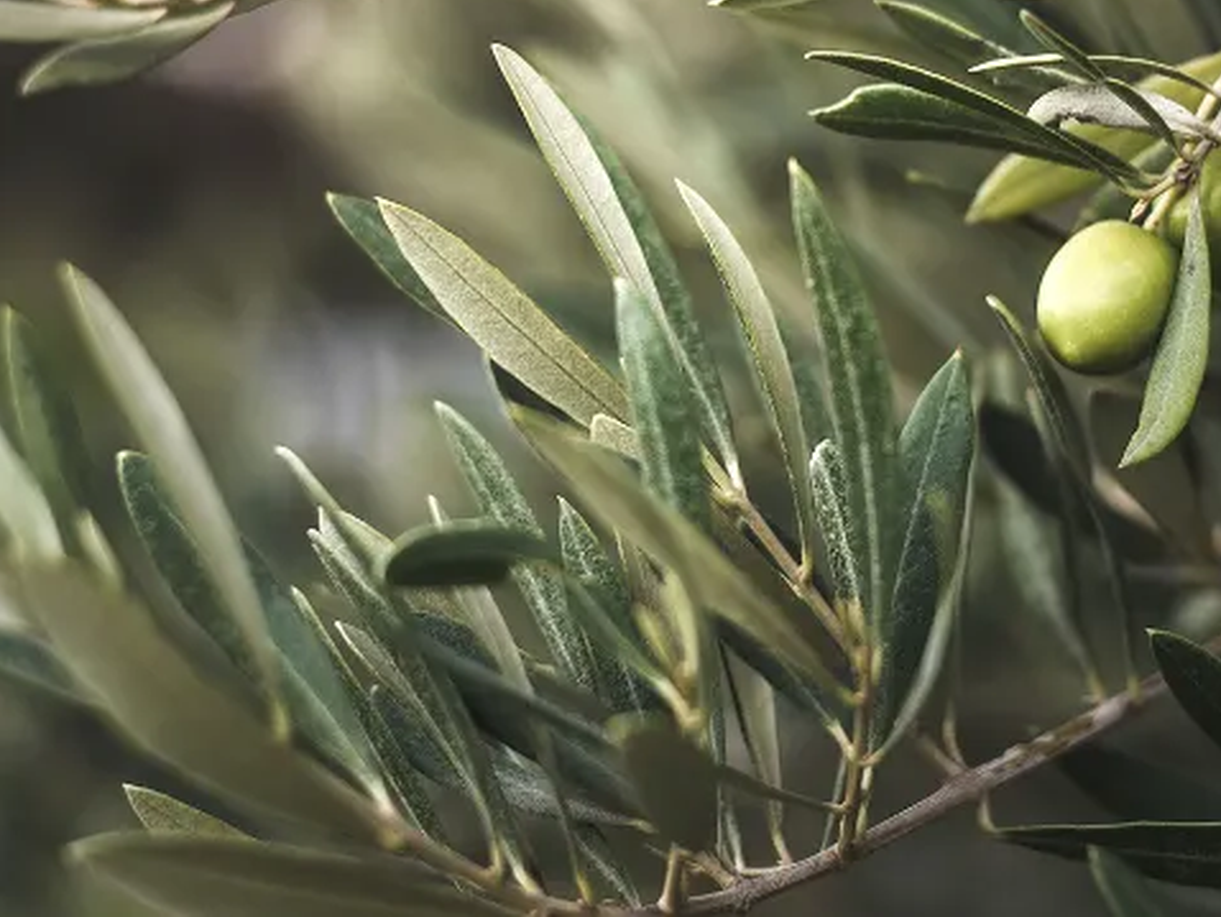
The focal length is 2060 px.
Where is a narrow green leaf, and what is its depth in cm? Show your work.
Location: (854, 389)
Opposite edges: (798, 164), (879, 629)
Size in the image = √((879 − 798)² + (629 − 164)²) = 472 px
Real size ≈ 5.6 cm
Distance = focal length × real size ÷ size in the image = 2060 × 5.6 ÷ 472 = 24.4 cm
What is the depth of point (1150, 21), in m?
0.327
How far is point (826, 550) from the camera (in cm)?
25.7
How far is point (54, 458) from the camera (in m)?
0.226
